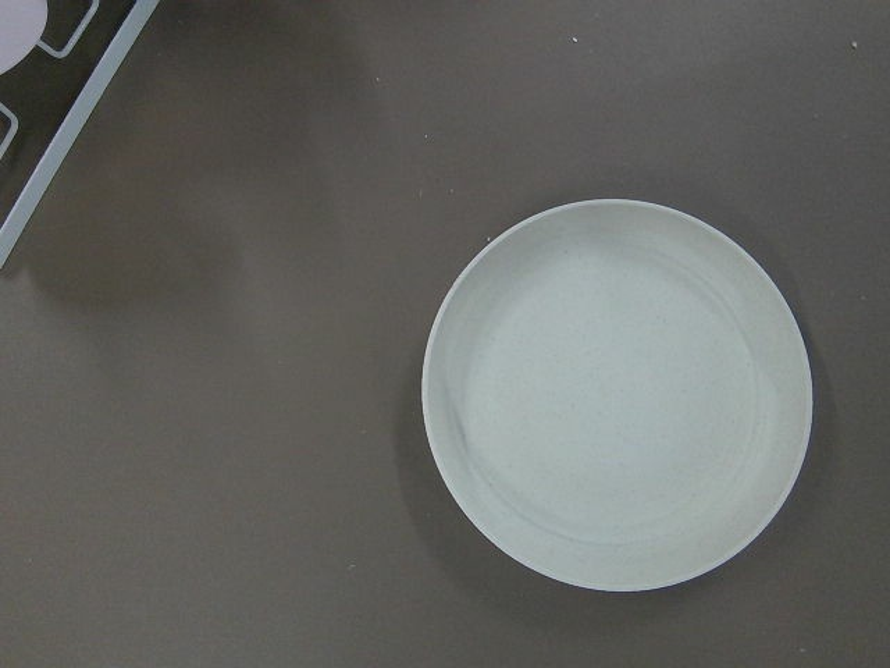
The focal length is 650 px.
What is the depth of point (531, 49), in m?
0.385
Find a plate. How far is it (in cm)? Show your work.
Pixel: (619, 394)
Opposite edges: (617, 199), (617, 590)
Size in pixels = 590 - 199 = 391 px
Real size: about 20.4 cm
Distance from the camera = focal length * real size / size in pixels = 650 * 20.4 / 391 = 33.9 cm
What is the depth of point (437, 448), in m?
0.336
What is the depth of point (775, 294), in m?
0.347
